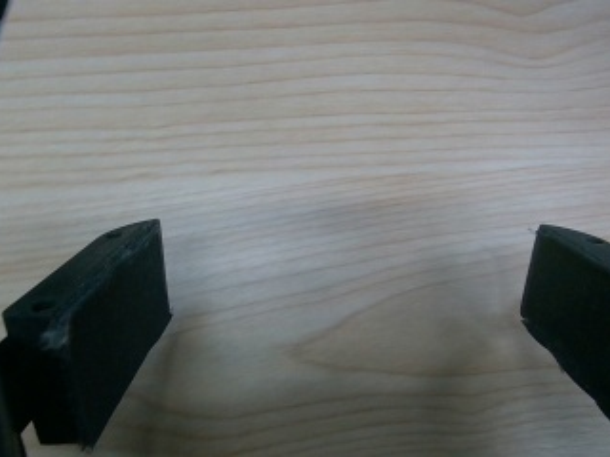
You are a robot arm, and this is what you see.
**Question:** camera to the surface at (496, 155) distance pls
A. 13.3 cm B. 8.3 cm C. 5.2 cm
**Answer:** A

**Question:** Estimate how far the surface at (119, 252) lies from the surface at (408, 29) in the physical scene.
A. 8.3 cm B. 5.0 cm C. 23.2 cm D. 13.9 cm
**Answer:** D

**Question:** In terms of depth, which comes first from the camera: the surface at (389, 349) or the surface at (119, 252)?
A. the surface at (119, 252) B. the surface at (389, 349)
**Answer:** A

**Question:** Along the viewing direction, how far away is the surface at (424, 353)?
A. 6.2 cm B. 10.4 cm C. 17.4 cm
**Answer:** B

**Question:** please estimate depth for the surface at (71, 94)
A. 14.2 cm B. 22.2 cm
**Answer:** A

